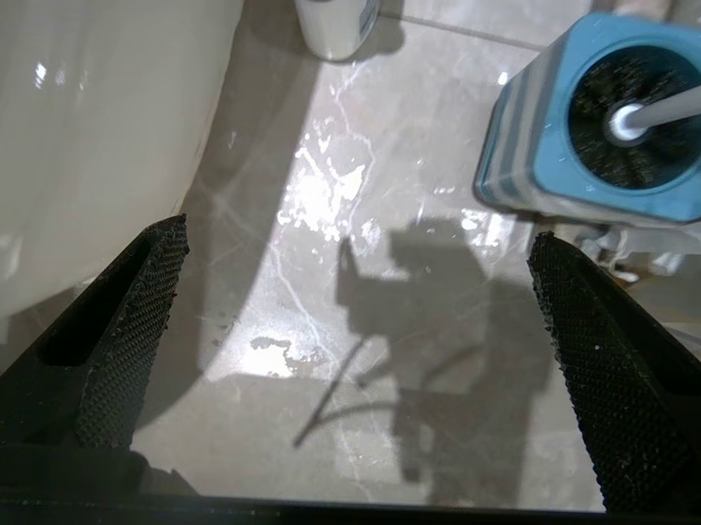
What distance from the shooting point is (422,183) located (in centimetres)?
44.6

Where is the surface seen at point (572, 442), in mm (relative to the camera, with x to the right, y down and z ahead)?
(214, 174, 470)

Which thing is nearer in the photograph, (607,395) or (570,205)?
(607,395)

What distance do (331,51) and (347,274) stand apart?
0.666ft

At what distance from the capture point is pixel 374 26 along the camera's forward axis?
0.434 metres

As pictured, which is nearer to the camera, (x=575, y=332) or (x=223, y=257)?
(x=575, y=332)

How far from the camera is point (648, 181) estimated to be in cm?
28.4

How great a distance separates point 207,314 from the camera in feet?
1.519

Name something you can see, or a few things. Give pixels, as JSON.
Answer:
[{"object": "toilet brush", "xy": [683, 98]}]

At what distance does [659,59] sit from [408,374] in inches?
12.35

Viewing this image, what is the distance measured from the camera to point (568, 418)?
0.468m

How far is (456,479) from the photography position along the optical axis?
1.551 ft

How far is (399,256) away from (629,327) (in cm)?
36.2

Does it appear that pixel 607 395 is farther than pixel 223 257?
No

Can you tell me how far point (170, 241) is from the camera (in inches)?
4.26

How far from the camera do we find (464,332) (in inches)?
18.12

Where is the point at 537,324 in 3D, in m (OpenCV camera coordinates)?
(0.176, 0.059, 0.459)
